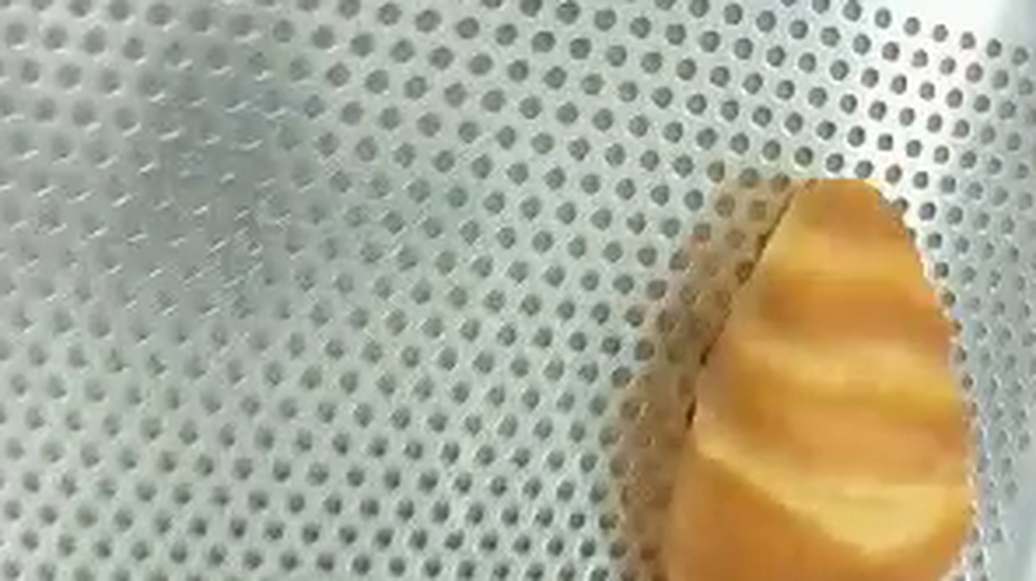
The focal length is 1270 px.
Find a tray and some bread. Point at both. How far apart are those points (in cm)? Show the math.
Tray: at (159, 194), depth ≈ 23.9 cm
Bread: at (820, 502), depth ≈ 25.6 cm
Gap in the image plane ≈ 14.6 cm
Depth gap = 25.6 - 23.9 = 1.7 cm
Straight-line distance = sqrt(gap in the image plane^2 + depth gap^2) = sqrt(14.6^2 + 1.7^2) = 14.7 cm
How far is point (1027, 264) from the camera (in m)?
0.315
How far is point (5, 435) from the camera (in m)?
0.240
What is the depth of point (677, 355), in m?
0.288
